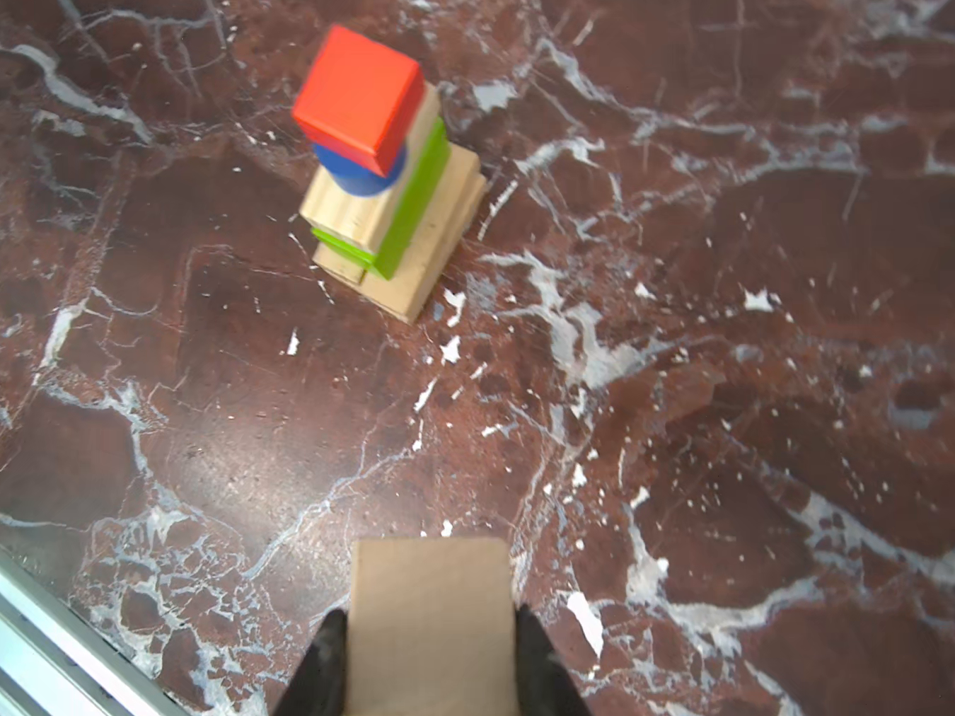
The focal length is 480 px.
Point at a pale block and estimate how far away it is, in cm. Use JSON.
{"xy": [429, 613], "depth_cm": 8.5}
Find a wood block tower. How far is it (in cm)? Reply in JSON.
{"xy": [378, 120], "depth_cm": 14.3}
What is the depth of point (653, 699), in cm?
21.5
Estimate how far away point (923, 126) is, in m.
0.214
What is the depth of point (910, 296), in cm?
21.0
